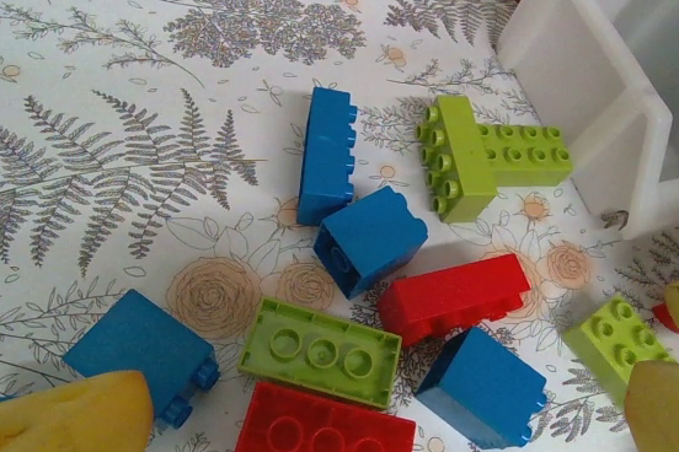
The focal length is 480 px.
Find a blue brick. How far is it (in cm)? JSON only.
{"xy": [369, 237], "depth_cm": 21.1}
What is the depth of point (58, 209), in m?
0.214
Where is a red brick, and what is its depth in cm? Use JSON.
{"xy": [454, 295], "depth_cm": 20.8}
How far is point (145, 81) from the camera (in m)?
0.258
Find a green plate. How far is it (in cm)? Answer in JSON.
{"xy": [321, 350], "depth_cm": 20.5}
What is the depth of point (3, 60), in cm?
24.2
